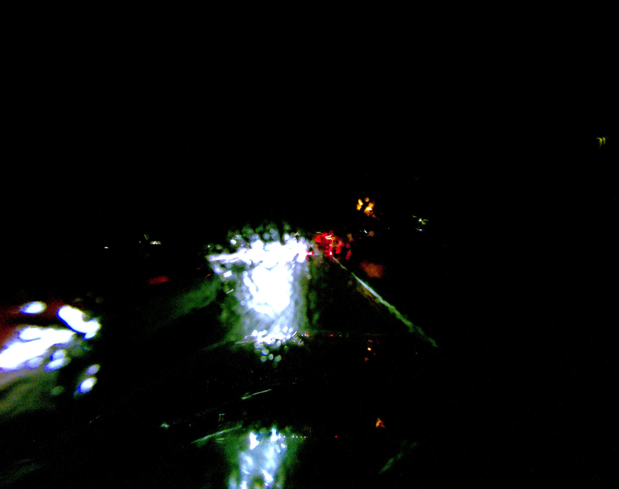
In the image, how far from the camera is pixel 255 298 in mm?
6648

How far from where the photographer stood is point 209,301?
15.8 feet

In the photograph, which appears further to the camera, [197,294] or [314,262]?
[314,262]

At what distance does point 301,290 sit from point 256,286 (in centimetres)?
189

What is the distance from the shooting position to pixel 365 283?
8.23 meters

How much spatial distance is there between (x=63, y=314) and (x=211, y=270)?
279 cm

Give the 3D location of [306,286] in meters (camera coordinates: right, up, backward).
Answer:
(-0.26, -1.53, -8.35)

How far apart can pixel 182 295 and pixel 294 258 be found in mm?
10006

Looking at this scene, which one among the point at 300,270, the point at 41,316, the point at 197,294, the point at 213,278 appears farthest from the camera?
the point at 300,270

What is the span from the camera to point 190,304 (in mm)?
4133

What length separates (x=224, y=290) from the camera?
5.51 meters

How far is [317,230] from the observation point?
13860 millimetres

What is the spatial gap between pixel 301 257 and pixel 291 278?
3.56 metres

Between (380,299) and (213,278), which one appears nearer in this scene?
(213,278)

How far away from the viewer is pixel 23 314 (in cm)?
228

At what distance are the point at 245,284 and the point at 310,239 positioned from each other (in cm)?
581

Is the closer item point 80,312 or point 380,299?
point 80,312

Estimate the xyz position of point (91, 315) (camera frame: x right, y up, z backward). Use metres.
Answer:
(-2.32, -0.74, -2.41)

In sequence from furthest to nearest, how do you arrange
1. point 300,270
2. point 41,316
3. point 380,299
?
point 300,270 → point 380,299 → point 41,316

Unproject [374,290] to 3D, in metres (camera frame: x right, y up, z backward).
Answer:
(1.81, -1.40, -6.91)

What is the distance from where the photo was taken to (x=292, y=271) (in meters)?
13.0

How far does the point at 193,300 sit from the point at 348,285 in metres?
5.44

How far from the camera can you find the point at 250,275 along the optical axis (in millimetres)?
11613
